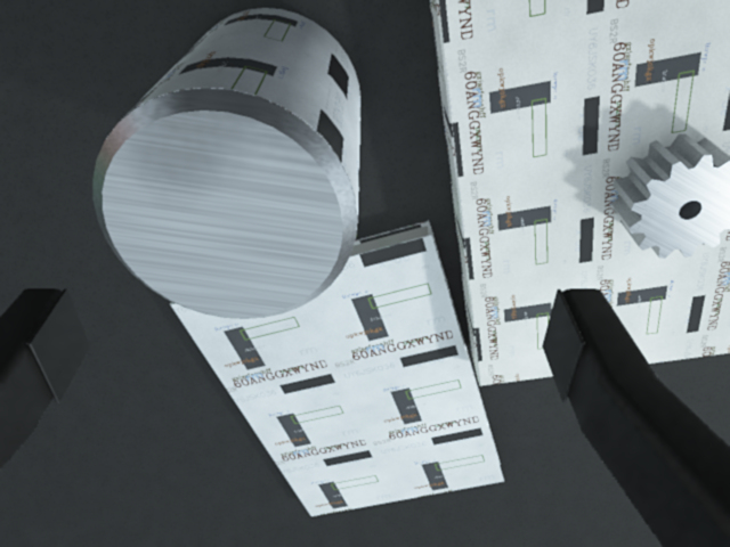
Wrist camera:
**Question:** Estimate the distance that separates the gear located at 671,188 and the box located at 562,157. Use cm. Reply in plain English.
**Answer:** Straight-line distance, the gear located at 671,188 to the box located at 562,157: 4.1 centimeters.

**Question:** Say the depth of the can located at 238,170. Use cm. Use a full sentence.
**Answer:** In this image, the depth of the can located at 238,170 is roughly 14.7 centimeters.

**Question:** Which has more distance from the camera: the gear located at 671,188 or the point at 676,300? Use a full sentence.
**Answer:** Looking at the point at 676,300 and the gear located at 671,188, the one further back is the point at 676,300.

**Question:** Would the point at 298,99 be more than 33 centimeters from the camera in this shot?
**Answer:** No

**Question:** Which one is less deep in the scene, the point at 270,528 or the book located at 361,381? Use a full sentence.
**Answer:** The nearer to the camera, of the point at 270,528 and the book located at 361,381, is the book located at 361,381.

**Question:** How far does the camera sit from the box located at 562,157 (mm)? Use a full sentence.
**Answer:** From the viewpoint of this photo, the box located at 562,157 is 228 millimeters away.

